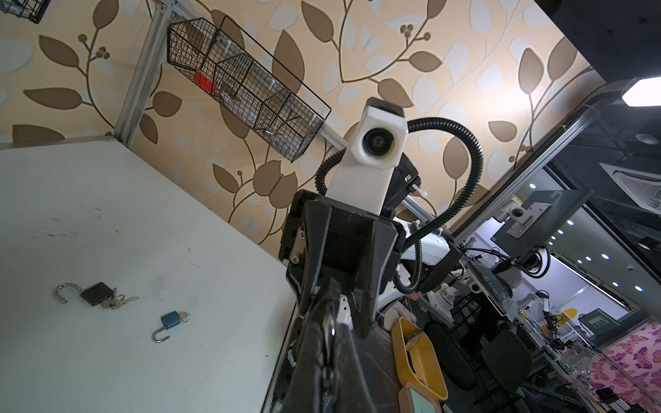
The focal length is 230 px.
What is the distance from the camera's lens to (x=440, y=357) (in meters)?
1.210

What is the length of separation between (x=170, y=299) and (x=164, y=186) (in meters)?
0.355

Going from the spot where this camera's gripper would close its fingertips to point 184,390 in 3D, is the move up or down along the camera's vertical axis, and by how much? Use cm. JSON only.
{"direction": "down", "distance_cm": 23.5}

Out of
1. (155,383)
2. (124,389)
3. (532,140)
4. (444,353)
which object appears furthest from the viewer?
(444,353)

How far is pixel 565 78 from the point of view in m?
0.583

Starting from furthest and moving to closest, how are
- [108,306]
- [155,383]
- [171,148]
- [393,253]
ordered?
[171,148] → [108,306] → [155,383] → [393,253]

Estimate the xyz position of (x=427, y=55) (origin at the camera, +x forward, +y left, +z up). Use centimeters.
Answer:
(60.3, -25.6, 37.0)

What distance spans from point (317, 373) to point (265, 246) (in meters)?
0.808

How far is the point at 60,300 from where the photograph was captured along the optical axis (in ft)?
1.195

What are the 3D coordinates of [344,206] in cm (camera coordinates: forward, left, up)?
(18.9, -1.2, 0.0)

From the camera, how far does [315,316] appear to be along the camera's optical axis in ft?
0.316

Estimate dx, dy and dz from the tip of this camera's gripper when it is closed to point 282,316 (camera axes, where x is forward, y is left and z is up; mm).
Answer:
(517, 127, -223)

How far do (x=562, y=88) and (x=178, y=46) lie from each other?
3.320ft

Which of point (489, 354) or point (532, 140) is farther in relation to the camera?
point (489, 354)

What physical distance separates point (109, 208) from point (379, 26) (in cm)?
77.2

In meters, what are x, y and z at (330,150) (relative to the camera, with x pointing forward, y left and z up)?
(0.708, -0.001, 0.161)

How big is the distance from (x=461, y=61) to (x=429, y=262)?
497 millimetres

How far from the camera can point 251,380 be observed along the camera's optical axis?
1.494ft

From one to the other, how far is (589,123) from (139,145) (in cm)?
130.1

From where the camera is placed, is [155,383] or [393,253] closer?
[393,253]

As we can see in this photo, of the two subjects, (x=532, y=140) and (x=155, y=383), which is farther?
(x=532, y=140)

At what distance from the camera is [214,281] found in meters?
0.562

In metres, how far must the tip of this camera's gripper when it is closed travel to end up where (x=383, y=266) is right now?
0.062

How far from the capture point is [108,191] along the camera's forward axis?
1.812 feet

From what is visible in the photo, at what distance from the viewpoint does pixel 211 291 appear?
537 millimetres

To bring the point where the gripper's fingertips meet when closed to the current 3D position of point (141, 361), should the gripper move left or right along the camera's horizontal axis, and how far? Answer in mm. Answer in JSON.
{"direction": "left", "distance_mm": 306}

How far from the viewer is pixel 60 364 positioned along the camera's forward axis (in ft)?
1.045
